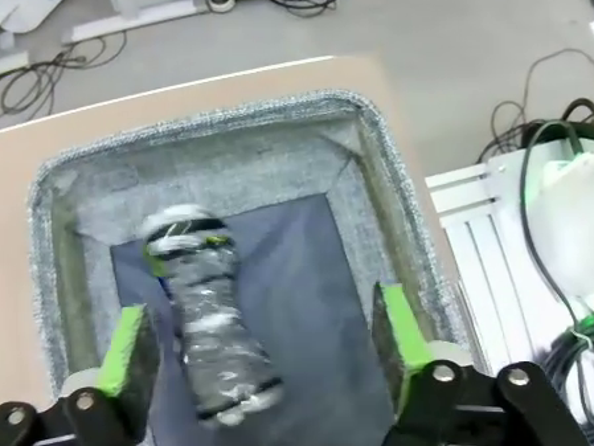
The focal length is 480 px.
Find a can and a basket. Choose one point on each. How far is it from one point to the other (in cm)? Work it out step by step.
Can: pixel (211, 320), depth ≈ 27.5 cm
Basket: pixel (224, 129), depth ≈ 29.1 cm
Difference across the image ≈ 11.4 cm
Depth difference = 29.1 − 27.5 = 1.6 cm
Straight-line distance = √(difference across the image² + depth difference²) = √(11.4² + 1.6²) = 11.5 cm
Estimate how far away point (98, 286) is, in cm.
31.9
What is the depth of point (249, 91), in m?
0.39
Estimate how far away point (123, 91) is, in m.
1.39
